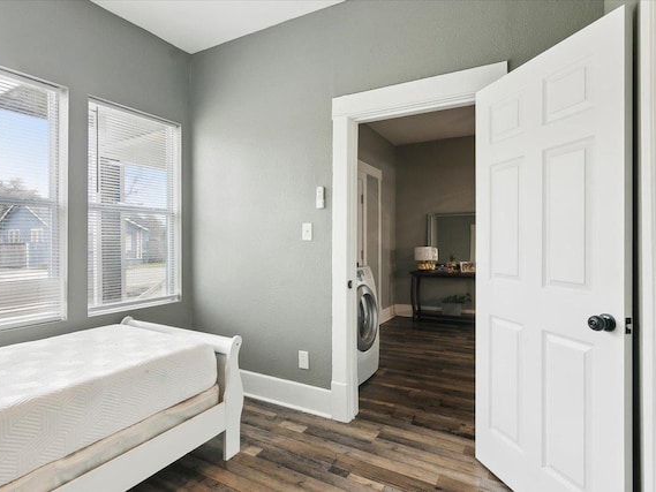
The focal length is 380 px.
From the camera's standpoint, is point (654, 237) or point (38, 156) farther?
point (38, 156)

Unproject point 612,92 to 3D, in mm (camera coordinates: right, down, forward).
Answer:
(1026, -554, 1394)

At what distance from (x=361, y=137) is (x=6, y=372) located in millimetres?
4213

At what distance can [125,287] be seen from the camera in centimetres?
279

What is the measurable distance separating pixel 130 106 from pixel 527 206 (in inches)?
107

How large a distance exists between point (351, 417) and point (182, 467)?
3.54 ft

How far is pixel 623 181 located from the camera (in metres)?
1.37

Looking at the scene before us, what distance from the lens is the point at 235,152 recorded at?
9.86 feet

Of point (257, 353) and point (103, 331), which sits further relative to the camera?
point (257, 353)

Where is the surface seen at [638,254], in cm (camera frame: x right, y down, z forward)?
(110, 3, 137)

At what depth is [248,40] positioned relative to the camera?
2922 mm

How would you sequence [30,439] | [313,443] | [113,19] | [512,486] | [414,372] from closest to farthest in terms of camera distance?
1. [30,439]
2. [512,486]
3. [313,443]
4. [113,19]
5. [414,372]

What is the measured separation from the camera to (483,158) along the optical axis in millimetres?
2016

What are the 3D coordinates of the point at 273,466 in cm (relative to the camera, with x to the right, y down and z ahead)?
(-29, 116, 198)

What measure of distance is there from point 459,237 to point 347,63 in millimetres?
3947

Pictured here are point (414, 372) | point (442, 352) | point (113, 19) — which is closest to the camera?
point (113, 19)

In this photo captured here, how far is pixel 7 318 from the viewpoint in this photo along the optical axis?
2.14m

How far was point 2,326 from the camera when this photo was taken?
209 cm

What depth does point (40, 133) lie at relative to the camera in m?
2.28

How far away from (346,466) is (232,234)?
1.85m

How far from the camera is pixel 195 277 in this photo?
3243mm

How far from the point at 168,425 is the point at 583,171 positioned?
82.3 inches

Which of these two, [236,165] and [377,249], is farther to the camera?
[377,249]
